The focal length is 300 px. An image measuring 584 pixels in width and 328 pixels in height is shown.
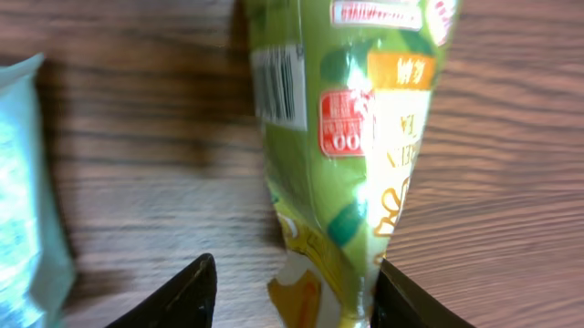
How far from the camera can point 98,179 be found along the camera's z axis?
0.366ft

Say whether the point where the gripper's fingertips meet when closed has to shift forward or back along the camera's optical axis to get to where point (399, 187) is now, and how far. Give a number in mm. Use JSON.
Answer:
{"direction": "back", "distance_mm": 21}

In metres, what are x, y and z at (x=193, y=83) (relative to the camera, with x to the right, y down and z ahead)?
(-0.035, -0.029, 0.109)

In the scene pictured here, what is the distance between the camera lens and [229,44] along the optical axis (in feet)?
0.352

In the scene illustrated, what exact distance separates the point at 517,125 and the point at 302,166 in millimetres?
146

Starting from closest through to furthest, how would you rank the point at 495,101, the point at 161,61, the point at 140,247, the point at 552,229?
the point at 161,61
the point at 140,247
the point at 495,101
the point at 552,229

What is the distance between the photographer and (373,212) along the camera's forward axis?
7.2 centimetres

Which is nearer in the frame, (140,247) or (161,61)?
(161,61)

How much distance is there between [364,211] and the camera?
0.072 m

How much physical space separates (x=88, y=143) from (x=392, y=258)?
158 millimetres

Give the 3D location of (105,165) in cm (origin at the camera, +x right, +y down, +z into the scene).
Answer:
(-6.9, 0.1, 11.0)

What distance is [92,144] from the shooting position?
107 millimetres

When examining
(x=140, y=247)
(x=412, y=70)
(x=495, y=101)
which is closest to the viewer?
(x=412, y=70)

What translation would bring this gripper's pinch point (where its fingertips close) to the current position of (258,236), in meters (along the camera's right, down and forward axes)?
(-0.014, 0.000, 0.044)

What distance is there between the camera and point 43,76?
0.096 meters

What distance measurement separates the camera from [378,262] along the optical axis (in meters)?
0.077

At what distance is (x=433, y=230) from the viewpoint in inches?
6.62

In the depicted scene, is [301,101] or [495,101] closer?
[301,101]

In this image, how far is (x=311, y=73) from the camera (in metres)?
0.067

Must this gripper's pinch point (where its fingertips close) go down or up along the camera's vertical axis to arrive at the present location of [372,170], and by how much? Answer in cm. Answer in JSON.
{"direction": "up", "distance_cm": 3.3}

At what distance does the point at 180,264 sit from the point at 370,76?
0.382ft

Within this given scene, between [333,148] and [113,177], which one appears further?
[113,177]

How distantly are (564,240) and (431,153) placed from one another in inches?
5.74

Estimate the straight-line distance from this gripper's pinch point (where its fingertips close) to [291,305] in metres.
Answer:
0.018

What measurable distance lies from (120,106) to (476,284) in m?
0.231

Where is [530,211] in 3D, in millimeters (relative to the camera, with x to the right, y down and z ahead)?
(152, 31, 185)

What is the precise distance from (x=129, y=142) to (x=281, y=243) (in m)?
0.080
